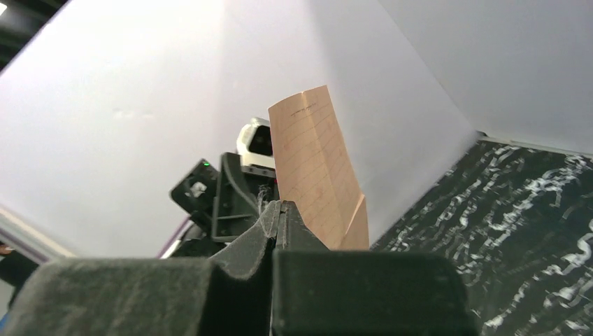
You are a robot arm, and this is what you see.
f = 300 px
what is distance of the spot at pixel (205, 59) to the camera
Roughly is fine. Spell it out.
Answer:
seventy-three centimetres
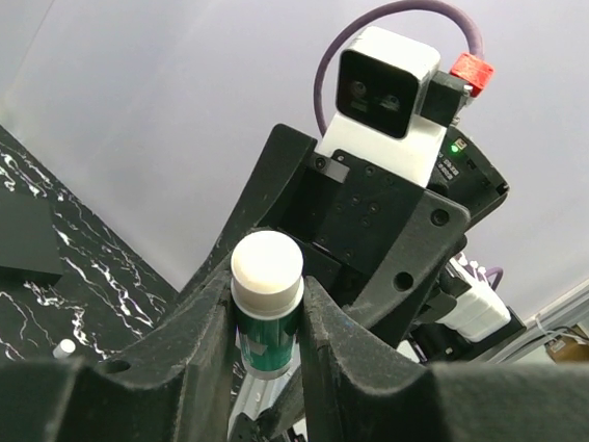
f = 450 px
what is distance of the spot at pixel (272, 0) to the camera
Roughly is fine. Spell it out.
Answer:
seventy-one centimetres
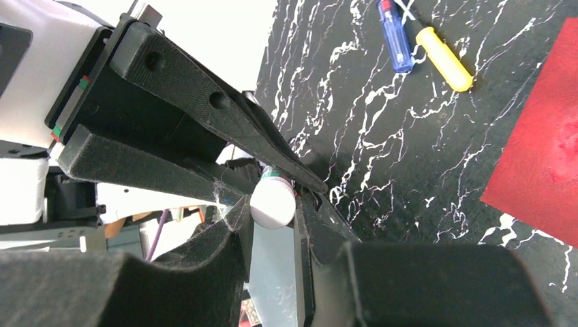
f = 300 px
what is distance of the spot at pixel (144, 87) to the camera
Roughly is fine. Spell it out.
Answer:
twelve centimetres
